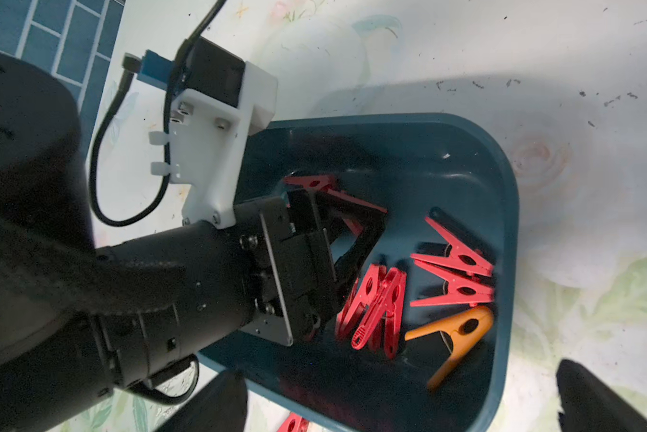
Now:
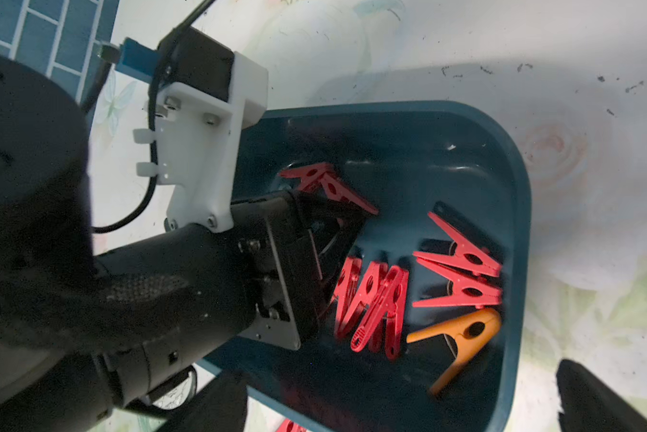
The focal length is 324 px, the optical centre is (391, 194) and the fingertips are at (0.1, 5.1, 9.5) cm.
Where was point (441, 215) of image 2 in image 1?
[437, 220]
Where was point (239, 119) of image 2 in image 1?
[247, 124]
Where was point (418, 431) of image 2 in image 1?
[416, 421]
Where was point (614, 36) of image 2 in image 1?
[593, 55]
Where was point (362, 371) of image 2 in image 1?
[362, 368]
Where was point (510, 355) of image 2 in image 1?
[501, 349]
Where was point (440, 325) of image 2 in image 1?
[436, 323]
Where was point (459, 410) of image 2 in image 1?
[454, 402]
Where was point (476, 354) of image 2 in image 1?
[470, 350]
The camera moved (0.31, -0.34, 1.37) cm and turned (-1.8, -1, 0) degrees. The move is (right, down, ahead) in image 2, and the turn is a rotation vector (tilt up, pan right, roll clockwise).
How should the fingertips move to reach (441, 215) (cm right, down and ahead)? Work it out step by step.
Match in image 1: (437, 220)
Lens distortion: small
With the camera's turn undone = (437, 220) rotated by (1.8, 1, 0) degrees = (443, 210)
Shift in y = 210 - 215 = -5 px, too small to triangulate
Estimated depth: about 22.1 cm
Right of the camera = (x - centre x) * depth / focal length = (441 - 391) * 22.1 / 324 = 3.4 cm
Down from the camera = (y - centre y) * depth / focal length = (215 - 194) * 22.1 / 324 = 1.4 cm
From the fingertips = (right, down, depth) - fingertips = (3.4, 1.4, 22.1) - (0.1, 5.1, 9.5) = (3.3, -3.7, 12.6) cm
Is that point where the fingertips would close? no
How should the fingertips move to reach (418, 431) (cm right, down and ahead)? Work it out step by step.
Match in image 1: (416, 421)
Lens distortion: small
With the camera's turn undone = (416, 421) rotated by (1.8, 1, 0) degrees = (421, 406)
Shift in y = 406 - 431 = -25 px
Pixels from centre = 406 - 194 = 212 px
Depth = (focal length * move down - pixels from centre * move ahead) / shift = (324 * (-0.34) - 212 * 1.37) / (-25) = (-110.16 - 290.44) / (-25) = -400.6 / (-25) = 16.0 cm
Right of the camera: about 1.3 cm
Down from the camera: about 10.9 cm
From the fingertips = (right, down, depth) - fingertips = (1.3, 10.9, 16.0) - (0.1, 5.1, 9.5) = (1.2, 5.8, 6.5) cm
Is that point where the fingertips would close? no
